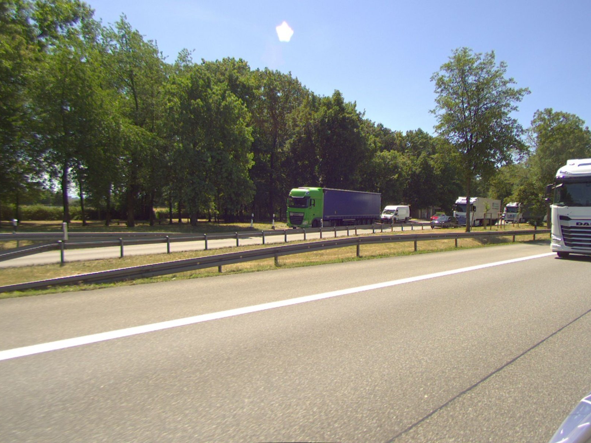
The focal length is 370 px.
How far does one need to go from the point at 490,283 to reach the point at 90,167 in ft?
84.5

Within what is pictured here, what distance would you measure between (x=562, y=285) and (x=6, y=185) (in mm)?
39670

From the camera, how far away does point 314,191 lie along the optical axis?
33.7m

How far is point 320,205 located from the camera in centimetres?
3473

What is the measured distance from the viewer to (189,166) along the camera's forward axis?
27763 millimetres

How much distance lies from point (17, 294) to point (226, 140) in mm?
23871

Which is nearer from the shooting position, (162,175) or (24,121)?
(24,121)

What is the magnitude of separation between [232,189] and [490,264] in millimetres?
21202

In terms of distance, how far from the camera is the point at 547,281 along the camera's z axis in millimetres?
8502

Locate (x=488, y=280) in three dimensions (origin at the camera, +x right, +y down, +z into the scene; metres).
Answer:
(4.60, 1.34, 8.69)

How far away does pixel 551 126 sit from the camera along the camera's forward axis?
40.4 metres

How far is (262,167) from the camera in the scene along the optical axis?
49410 mm

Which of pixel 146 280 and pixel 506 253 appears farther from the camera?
pixel 506 253

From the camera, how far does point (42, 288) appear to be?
24.5 ft

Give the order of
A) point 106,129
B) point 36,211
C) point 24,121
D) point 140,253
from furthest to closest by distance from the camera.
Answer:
point 36,211 > point 24,121 > point 106,129 > point 140,253

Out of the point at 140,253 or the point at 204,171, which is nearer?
the point at 140,253

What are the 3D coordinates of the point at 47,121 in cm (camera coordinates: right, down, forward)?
(-1485, -577, 2202)

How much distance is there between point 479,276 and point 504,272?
1.24 metres

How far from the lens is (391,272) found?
9.77 metres

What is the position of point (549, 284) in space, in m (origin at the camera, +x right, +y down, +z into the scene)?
(5.61, 1.33, 8.07)

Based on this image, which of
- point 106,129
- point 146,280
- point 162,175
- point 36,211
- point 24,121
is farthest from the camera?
point 36,211

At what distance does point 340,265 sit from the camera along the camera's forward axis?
11.1 metres

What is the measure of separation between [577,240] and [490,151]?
49.3ft
